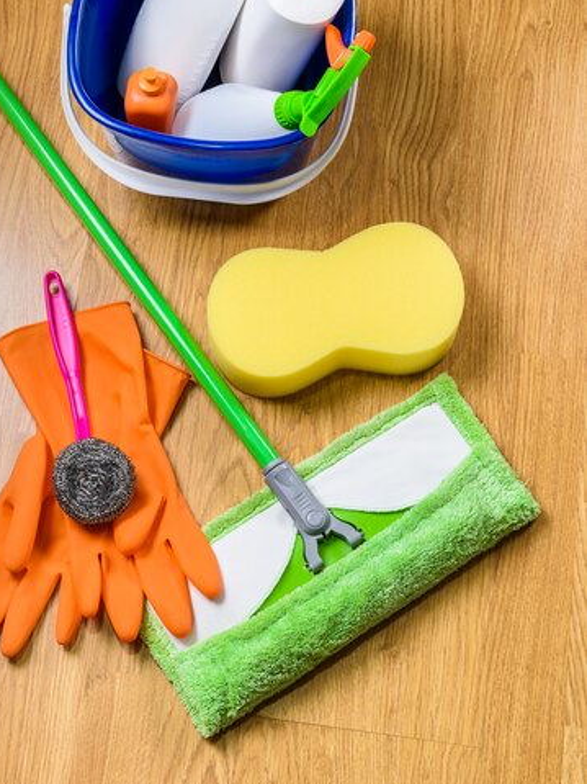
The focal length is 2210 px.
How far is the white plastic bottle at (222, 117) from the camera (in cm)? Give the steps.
Edge pixels: (171, 132), (288, 132)
True span ≈ 10.1 cm
Span in the image = 288 − 171 = 117 px
Depth = focal length × true span ÷ span in the image = 2210 × 10.1 ÷ 117 = 190.8 cm
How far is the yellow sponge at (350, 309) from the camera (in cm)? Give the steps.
Edge pixels: (207, 335), (465, 290)
True span ≈ 23.2 cm
Span in the image = √((465 − 207)² + (335 − 290)²) = 262 px
Depth = focal length × true span ÷ span in the image = 2210 × 23.2 ÷ 262 = 195.7 cm
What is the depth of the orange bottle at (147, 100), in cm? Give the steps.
Edge pixels: (150, 67), (150, 130)
True span ≈ 5.3 cm
Span in the image = 130 − 67 = 63 px
Depth = focal length × true span ÷ span in the image = 2210 × 5.3 ÷ 63 = 185.9 cm
